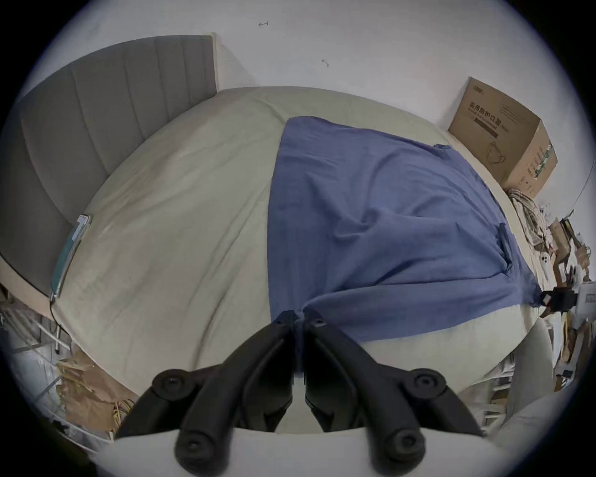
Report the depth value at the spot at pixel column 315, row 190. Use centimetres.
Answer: Estimated at 22.2 cm.
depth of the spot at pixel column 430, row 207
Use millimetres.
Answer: Approximately 230 mm.
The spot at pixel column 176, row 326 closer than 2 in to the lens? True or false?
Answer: false
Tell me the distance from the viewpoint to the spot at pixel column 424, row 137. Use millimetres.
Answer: Its depth is about 470 mm.
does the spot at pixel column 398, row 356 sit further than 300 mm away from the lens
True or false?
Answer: false
